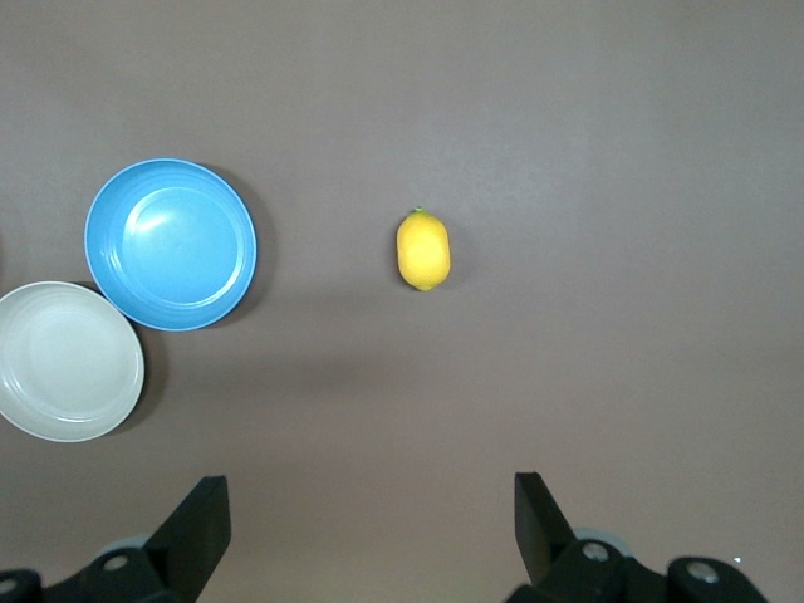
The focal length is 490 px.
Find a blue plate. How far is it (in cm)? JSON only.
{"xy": [168, 235], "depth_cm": 57.0}
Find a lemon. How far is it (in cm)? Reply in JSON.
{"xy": [422, 241], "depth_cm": 51.8}
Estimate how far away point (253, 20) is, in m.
0.543
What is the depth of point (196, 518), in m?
0.125
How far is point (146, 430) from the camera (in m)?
0.612
